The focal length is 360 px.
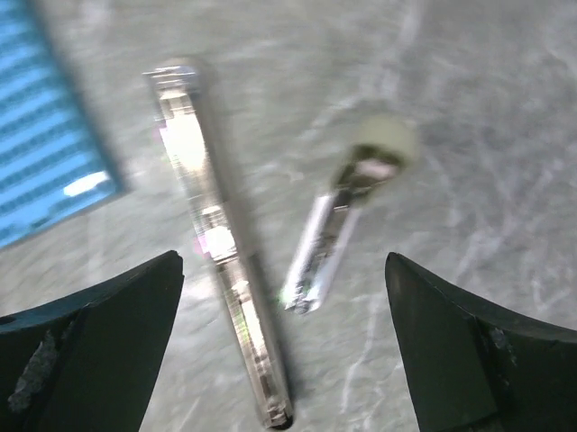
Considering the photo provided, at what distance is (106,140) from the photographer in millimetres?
267

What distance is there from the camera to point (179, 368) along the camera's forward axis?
0.300m

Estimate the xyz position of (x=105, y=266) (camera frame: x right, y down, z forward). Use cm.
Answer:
(-15.5, 4.3, 28.7)

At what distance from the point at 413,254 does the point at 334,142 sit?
103 millimetres

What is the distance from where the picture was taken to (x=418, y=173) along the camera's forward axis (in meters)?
0.257

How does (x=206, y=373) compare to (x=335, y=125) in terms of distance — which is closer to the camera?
(x=335, y=125)

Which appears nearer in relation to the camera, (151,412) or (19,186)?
(19,186)

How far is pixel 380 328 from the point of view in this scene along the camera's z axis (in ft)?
0.923

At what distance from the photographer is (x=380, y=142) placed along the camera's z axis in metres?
0.254

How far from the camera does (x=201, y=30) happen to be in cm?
24.8

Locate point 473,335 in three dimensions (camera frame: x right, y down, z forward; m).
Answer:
(0.037, 0.025, 0.073)

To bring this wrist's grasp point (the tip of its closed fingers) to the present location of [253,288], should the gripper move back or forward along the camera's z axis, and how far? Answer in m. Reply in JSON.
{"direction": "forward", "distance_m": 0.109}

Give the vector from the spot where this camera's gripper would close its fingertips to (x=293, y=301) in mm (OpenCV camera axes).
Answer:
(4, 51, 132)

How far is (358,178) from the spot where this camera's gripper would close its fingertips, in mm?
126

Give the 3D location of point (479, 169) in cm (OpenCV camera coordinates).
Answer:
(13.2, -3.2, 25.4)

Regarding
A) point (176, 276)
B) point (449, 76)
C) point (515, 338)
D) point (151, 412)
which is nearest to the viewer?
point (515, 338)

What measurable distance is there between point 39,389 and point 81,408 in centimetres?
1.7

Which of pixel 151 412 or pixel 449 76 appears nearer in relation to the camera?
pixel 449 76

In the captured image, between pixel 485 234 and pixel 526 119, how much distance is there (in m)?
0.086

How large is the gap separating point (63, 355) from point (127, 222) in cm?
22.2

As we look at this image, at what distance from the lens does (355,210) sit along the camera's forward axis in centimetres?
25.9

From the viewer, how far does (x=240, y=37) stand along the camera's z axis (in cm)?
24.7

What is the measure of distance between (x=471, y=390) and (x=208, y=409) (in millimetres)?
289

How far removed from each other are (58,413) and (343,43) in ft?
0.812

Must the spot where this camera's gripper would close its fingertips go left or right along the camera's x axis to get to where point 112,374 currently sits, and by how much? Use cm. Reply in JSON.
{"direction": "left", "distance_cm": 4.3}

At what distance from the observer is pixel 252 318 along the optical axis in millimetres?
258

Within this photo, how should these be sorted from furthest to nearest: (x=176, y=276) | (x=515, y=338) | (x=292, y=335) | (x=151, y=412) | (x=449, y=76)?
(x=151, y=412) → (x=292, y=335) → (x=449, y=76) → (x=176, y=276) → (x=515, y=338)
